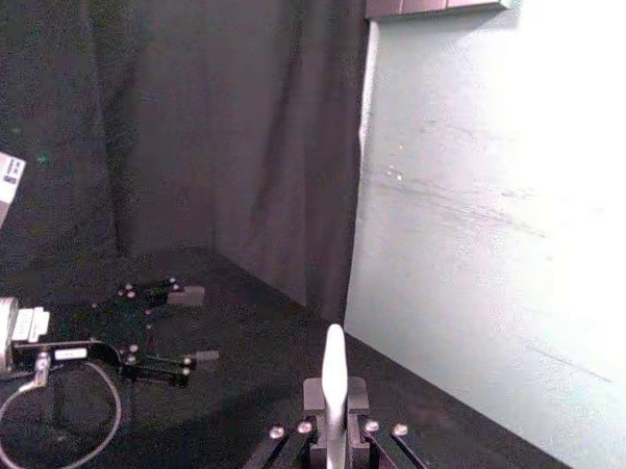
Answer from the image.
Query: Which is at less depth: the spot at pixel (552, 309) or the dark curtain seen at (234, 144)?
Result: spot at pixel (552, 309)
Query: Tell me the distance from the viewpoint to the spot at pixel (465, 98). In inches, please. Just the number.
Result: 28.6
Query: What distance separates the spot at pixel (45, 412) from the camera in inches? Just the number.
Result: 15.2
